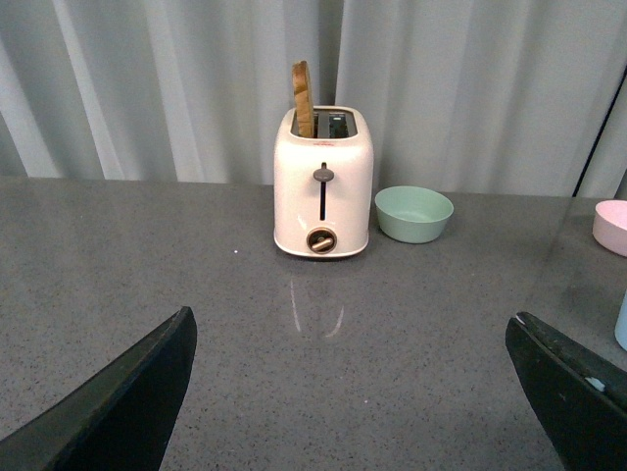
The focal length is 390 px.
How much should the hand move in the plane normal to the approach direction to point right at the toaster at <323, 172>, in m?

right 0.004 meters / down 0.088 meters

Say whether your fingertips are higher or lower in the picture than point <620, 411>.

higher

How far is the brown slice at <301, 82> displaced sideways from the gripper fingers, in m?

left 0.023 meters

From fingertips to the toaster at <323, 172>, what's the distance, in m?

0.366 meters

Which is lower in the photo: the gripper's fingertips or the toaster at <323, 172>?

the gripper's fingertips

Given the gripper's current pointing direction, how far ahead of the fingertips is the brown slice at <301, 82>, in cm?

44.7 centimeters

